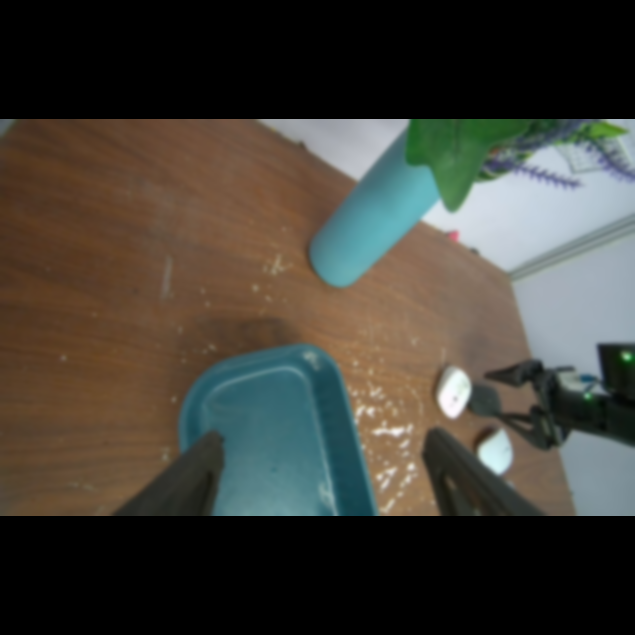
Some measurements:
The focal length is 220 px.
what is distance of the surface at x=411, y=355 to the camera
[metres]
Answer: 0.421 metres.
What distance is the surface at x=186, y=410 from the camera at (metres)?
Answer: 0.188 metres.
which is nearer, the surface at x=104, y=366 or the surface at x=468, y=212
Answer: The surface at x=104, y=366.
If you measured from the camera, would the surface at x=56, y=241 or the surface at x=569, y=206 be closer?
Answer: The surface at x=56, y=241.
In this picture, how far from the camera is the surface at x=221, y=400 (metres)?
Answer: 0.246 metres.
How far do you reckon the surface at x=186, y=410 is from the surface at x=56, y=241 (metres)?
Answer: 0.217 metres.
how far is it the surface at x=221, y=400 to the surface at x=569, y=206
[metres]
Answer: 0.883 metres.
